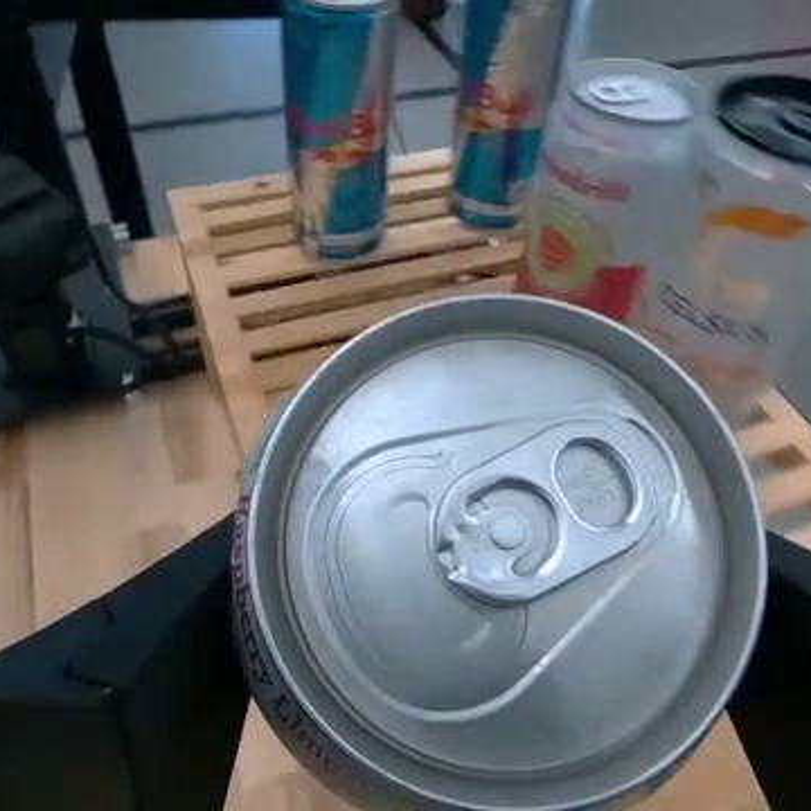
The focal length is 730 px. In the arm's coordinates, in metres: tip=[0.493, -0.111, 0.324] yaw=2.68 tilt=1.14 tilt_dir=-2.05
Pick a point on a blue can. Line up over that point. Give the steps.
Blue can: pixel (357, 165)
Going straight down, the gripper lands at: (486, 532)
Offset right in the picture ≈ -0.037 m
Offset up in the picture ≈ 0.276 m
Picture right, in the arm's axes = (cos(yaw), sin(yaw)) = (cos(2.68), sin(2.68)) = (-0.895, 0.445)
Picture up, in the arm's axes = (-sin(yaw), cos(yaw)) = (-0.445, -0.895)
Move = offset right × picture right + offset up × picture up = -0.037 × (-0.895, 0.445) + 0.276 × (-0.445, -0.895) = (-0.090, -0.263) m
Target = tip + move = (0.493, -0.111) + (-0.090, -0.263) = (0.403, -0.374) m
Distance to move = √((-0.090)² + (-0.263)²) = 0.278 m
Lined up before moving (within 0.02 m)? 0.278 ≥ 0.02, so no
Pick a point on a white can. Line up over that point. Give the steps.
White can: pixel (796, 147)
Going straight down, the gripper lands at: (486, 532)
Offset right in the picture ≈ 0.094 m
Offset up in the picture ≈ 0.129 m
Picture right, in the arm's axes = (cos(yaw), sin(yaw)) = (cos(2.68), sin(2.68)) = (-0.895, 0.445)
Picture up, in the arm's axes = (-sin(yaw), cos(yaw)) = (-0.445, -0.895)
Move = offset right × picture right + offset up × picture up = 0.094 × (-0.895, 0.445) + 0.129 × (-0.445, -0.895) = (-0.142, -0.074) m
Target = tip + move = (0.493, -0.111) + (-0.142, -0.074) = (0.351, -0.185) m
Distance to move = √((-0.142)² + (-0.074)²) = 0.160 m
Lined up before moving (within 0.02 m)? 0.160 ≥ 0.02, so no
